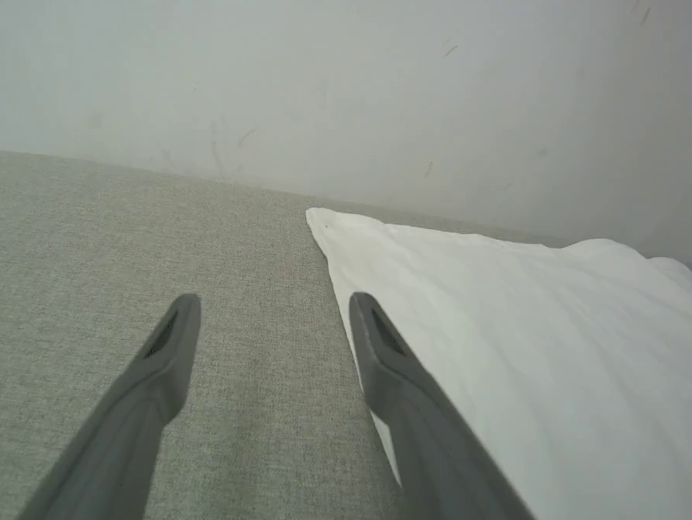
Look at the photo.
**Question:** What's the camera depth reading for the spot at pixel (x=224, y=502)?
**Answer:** 125 mm

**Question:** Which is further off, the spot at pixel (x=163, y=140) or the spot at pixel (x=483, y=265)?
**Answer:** The spot at pixel (x=163, y=140)

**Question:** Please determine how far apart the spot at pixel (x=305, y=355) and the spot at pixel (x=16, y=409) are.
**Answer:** 119 mm

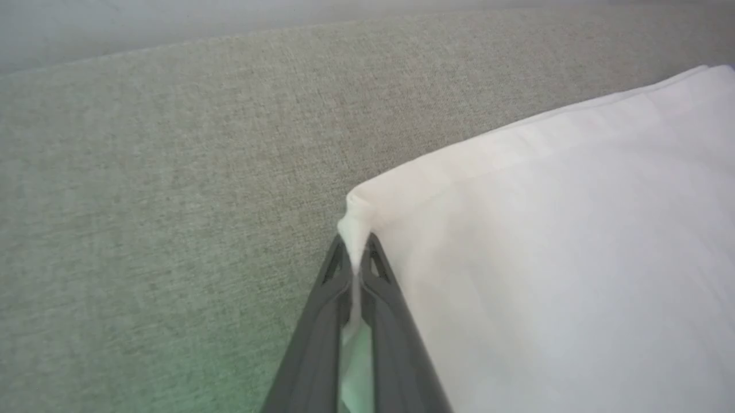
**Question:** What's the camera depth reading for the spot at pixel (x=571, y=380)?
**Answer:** 103 mm

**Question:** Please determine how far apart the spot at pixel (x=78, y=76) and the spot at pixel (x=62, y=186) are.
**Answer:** 53 mm

